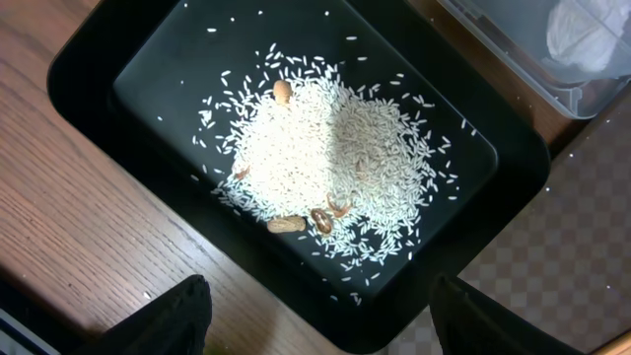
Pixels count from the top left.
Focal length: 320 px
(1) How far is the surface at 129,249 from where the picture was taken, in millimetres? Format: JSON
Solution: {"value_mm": 242}
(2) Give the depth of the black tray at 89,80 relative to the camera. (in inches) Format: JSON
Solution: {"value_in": 8.2}
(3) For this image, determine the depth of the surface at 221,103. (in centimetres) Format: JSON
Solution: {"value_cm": 22.6}
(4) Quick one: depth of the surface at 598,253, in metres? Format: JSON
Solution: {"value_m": 0.246}
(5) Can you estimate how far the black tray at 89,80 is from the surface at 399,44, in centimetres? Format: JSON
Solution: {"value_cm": 20.8}
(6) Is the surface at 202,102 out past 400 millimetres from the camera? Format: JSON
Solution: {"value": false}
